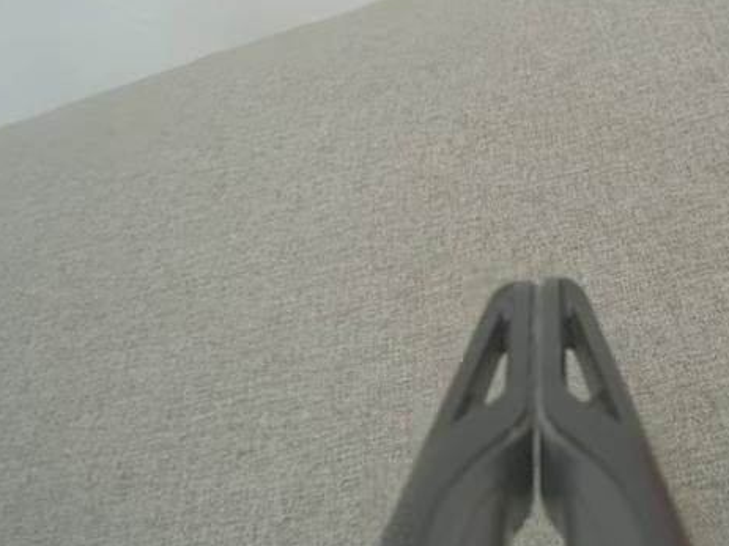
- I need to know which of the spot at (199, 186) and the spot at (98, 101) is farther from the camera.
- the spot at (98, 101)
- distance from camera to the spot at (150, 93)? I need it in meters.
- 0.469 metres
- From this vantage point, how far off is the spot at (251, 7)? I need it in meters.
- 0.681 metres
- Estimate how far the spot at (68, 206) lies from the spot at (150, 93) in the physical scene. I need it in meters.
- 0.112 metres
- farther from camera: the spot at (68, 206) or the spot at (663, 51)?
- the spot at (68, 206)
